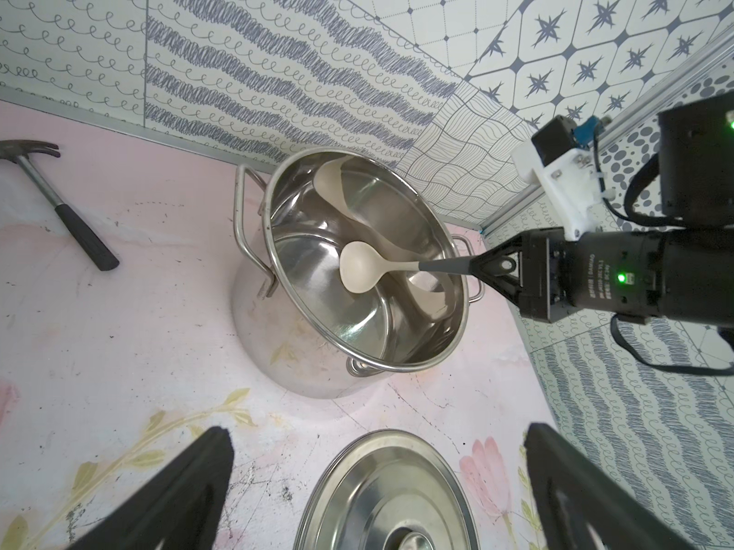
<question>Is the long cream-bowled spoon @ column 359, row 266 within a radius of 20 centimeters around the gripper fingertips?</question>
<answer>no</answer>
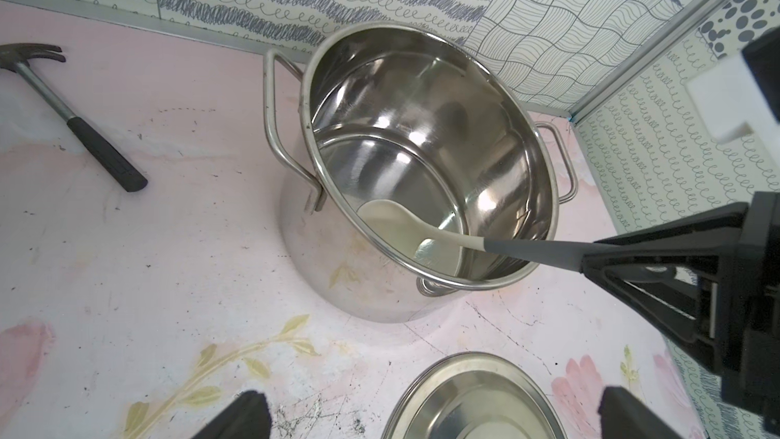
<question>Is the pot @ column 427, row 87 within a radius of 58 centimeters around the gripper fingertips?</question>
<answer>yes</answer>
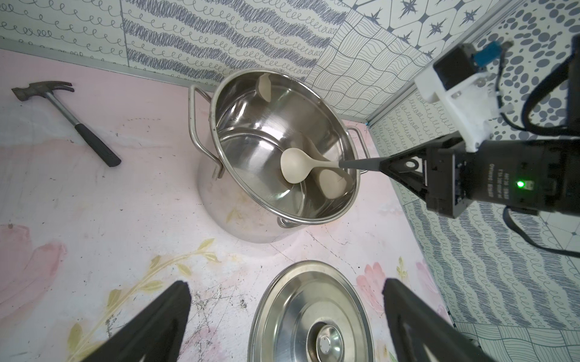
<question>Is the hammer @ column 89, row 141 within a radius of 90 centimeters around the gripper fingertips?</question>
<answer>yes</answer>
